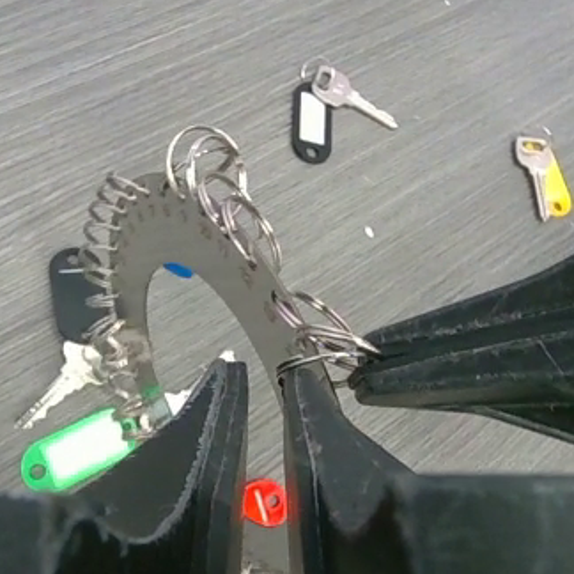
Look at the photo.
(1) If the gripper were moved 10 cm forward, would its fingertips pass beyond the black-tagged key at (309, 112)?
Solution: No
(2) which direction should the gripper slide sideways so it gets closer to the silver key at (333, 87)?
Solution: right
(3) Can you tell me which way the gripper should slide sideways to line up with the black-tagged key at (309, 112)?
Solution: right
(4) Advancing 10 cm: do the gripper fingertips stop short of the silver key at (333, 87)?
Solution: Yes
